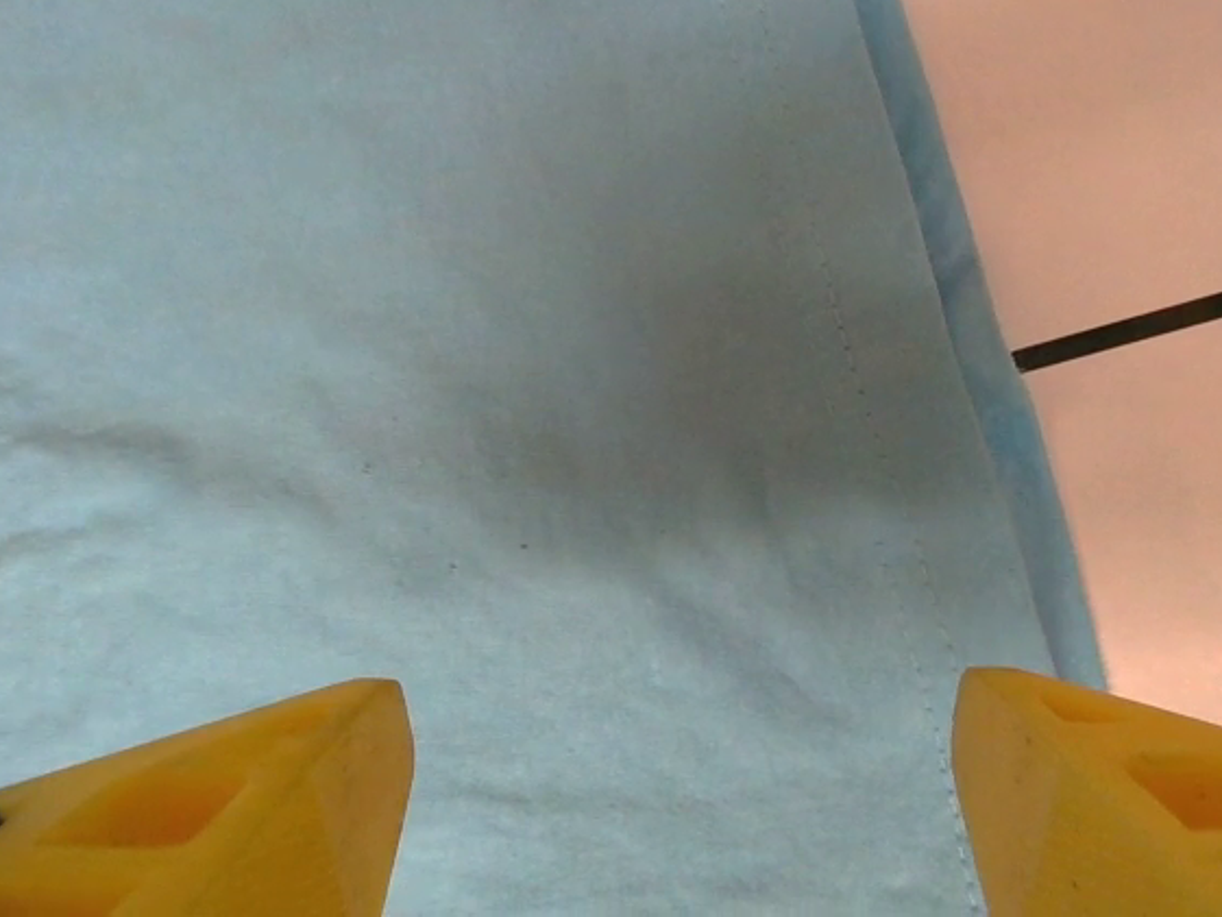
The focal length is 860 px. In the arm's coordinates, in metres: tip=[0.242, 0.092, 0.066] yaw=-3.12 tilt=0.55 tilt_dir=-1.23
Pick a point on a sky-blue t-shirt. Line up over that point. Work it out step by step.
Sky-blue t-shirt: pixel (399, 199)
Where the gripper would land: (740, 619)
Offset right in the image ~ -0.062 m
Offset up in the image ~ 0.078 m
Image right, in the arm's axes = (cos(yaw), sin(yaw)) = (cos(-3.12), sin(-3.12)) = (-1.000, -0.022)
Image up, in the arm's axes = (-sin(yaw), cos(yaw)) = (0.022, -1.000)
Move = offset right * image right + offset up * image up = -0.062 * (-1.000, -0.022) + 0.078 * (0.022, -1.000) = (0.064, -0.077) m
Target = tip + move = (0.242, 0.092) + (0.064, -0.077) = (0.306, 0.015) m
Distance to move = sqrt(0.064**2 + (-0.077)**2) = 0.100 m
Lined up to begin with (within 0.02 m)? 0.100 >= 0.02, so no
